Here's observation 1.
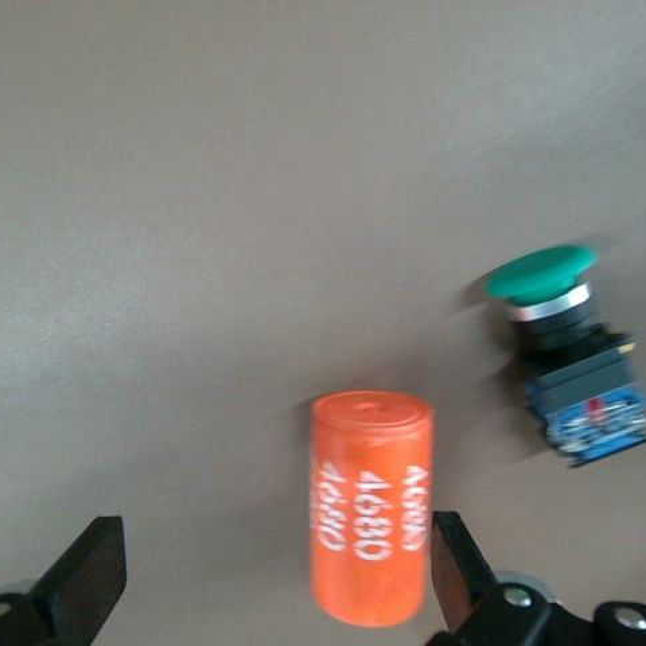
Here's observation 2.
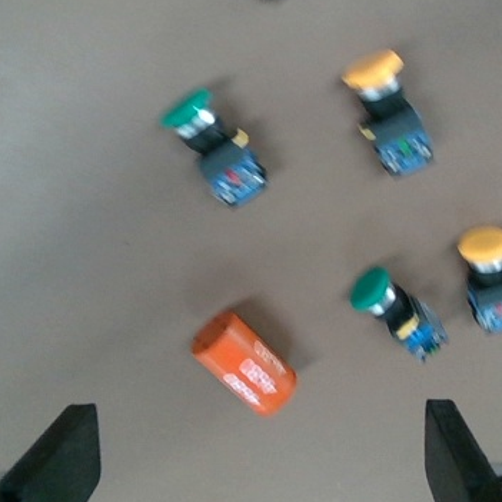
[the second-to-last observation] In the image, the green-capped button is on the right.
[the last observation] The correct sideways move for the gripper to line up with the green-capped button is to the right.
